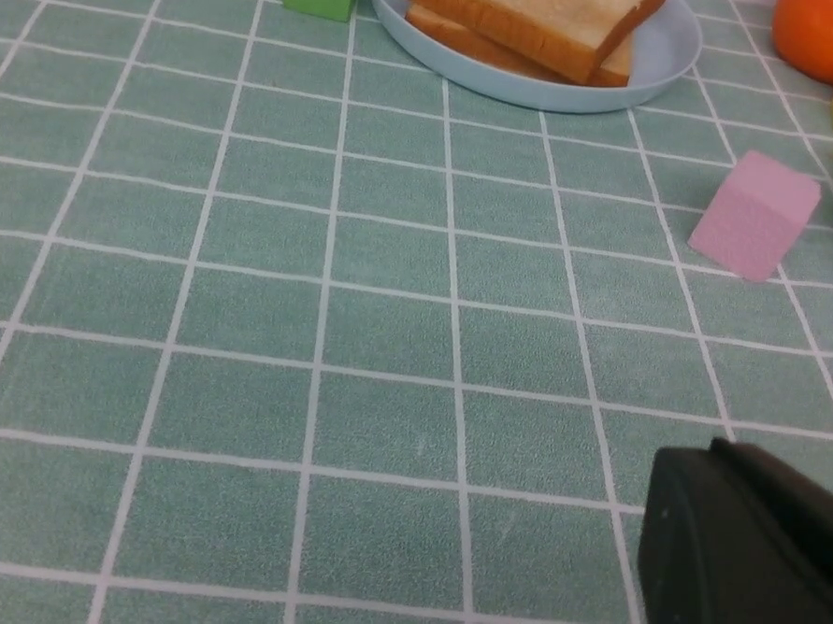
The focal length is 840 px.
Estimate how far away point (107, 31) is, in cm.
39.4
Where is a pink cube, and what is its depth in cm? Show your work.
Location: (754, 212)
Edge pixels: (726, 267), (786, 166)
Size in the image = √((786 − 726)² + (267 − 166)²) = 117 px
True size ≈ 4.8 cm
Distance = focal length × true size / size in the image = 840 × 4.8 / 117 = 34.5 cm
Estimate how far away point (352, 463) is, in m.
0.252
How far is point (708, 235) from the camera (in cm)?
35.7
